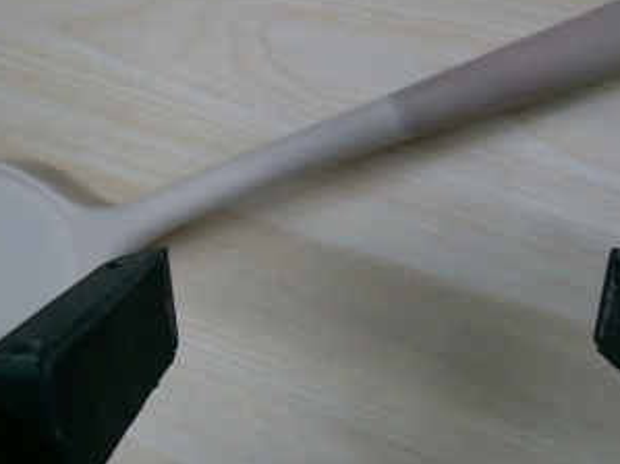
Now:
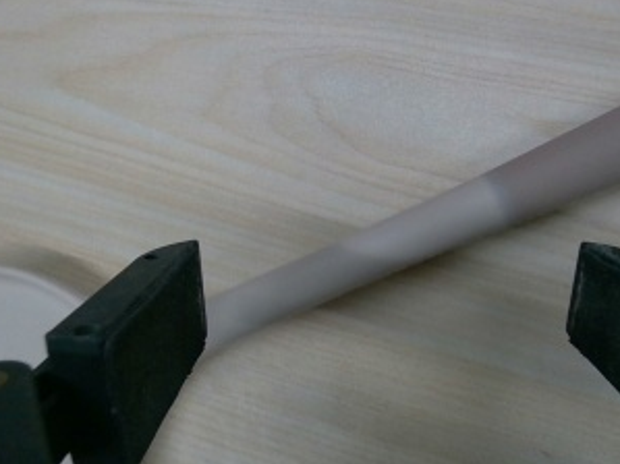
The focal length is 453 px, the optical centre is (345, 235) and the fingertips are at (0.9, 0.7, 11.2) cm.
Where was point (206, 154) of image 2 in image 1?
[176, 87]
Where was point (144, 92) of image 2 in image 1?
[130, 37]
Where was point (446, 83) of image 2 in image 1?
[374, 35]
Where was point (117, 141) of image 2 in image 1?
[104, 76]
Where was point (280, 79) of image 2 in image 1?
[243, 30]
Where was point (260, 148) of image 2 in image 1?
[220, 83]
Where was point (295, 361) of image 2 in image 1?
[231, 255]
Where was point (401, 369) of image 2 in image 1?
[318, 264]
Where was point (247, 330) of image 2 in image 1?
[183, 224]
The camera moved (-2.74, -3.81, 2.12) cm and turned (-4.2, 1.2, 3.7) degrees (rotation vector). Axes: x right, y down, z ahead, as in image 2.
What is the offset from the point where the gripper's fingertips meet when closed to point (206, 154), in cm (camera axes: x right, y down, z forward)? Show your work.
In image 1: (176, 87)
Lens distortion: small
Without the rotation = (176, 87) rotated by (4.2, -1.2, -3.7) degrees = (150, 60)
Shift in y = 60 - 154 = -94 px
Pixels from centre = 60 - 235 = -175 px
Depth = (focal length · move down - pixels from centre · move ahead) / shift = (453 · (-3.81) - (-175) · 2.12) / (-94) = (-1725.93 - (-371)) / (-94) = -1354.93 / (-94) = 14.4 cm
Right of the camera = (x - centre x) · depth / focal length = (206 - 345) · 14.4 / 453 = -4.4 cm
Down from the camera = (y - centre y) · depth / focal length = (154 - 235) · 14.4 / 453 = -2.6 cm
Offset = (right, down, depth) - fingertips = (-4.4, -2.6, 14.4) - (0.9, 0.7, 11.2) = (-5.3, -3.3, 3.2) cm
Between the fingers? no
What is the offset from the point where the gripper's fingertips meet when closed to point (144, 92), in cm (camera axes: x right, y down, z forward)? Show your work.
In image 1: (130, 37)
Lens distortion: small
Without the rotation = (130, 37) rotated by (4.2, -1.2, -3.7) degrees = (96, 9)
Shift in y = 9 - 92 = -83 px
Pixels from centre = 9 - 235 = -226 px
Depth = (focal length · move down - pixels from centre · move ahead) / shift = (453 · (-3.81) - (-226) · 2.12) / (-83) = (-1725.93 - (-479.12)) / (-83) = -1246.81 / (-83) = 15.0 cm
Right of the camera = (x - centre x) · depth / focal length = (144 - 345) · 15.0 / 453 = -6.7 cm
Down from the camera = (y - centre y) · depth / focal length = (92 - 235) · 15.0 / 453 = -4.7 cm
Offset = (right, down, depth) - fingertips = (-6.7, -4.7, 15.0) - (0.9, 0.7, 11.2) = (-7.6, -5.4, 3.8) cm
Between the fingers? no
